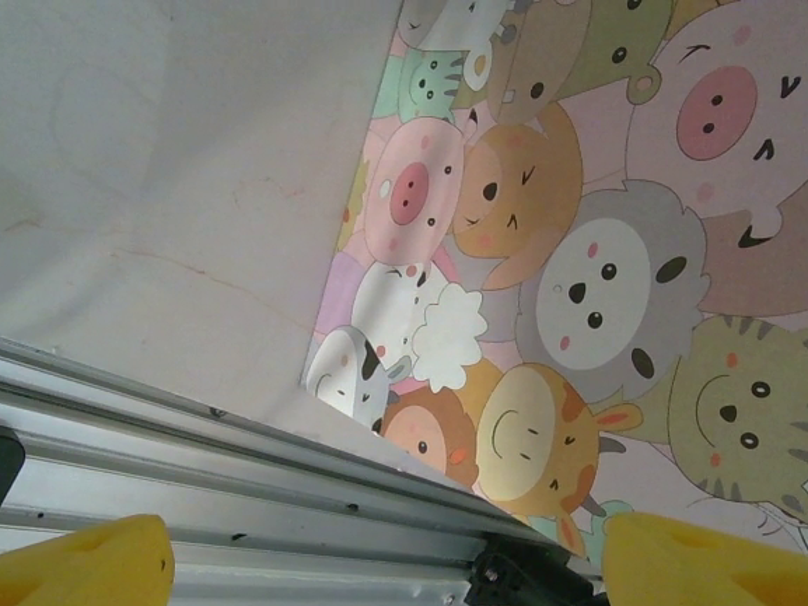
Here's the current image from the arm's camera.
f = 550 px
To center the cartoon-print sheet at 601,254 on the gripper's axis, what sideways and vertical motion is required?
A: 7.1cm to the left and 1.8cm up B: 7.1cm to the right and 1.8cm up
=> B: 7.1cm to the right and 1.8cm up
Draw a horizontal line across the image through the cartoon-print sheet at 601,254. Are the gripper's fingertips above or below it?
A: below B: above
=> A: below
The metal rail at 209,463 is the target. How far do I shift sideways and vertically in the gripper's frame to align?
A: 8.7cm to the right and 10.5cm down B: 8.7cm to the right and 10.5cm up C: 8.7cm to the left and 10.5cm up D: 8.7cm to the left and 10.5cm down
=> D: 8.7cm to the left and 10.5cm down
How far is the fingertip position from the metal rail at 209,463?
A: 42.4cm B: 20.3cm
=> B: 20.3cm
